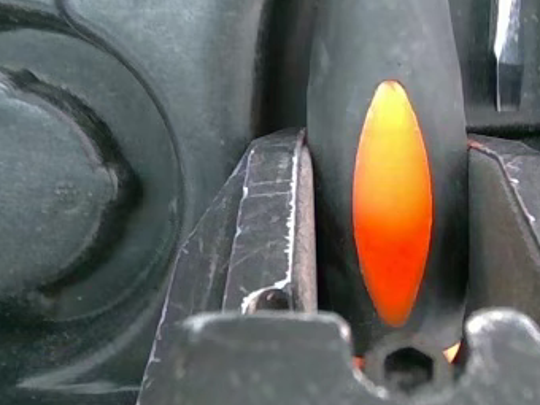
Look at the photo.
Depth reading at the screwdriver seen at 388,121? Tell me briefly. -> Around 7.9 centimeters.
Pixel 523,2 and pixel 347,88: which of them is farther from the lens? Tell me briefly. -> That would be pixel 523,2.
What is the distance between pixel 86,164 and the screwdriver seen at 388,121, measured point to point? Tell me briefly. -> Around 4.6 centimeters, point to point.
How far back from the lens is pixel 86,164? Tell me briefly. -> 9.6 centimeters from the camera.
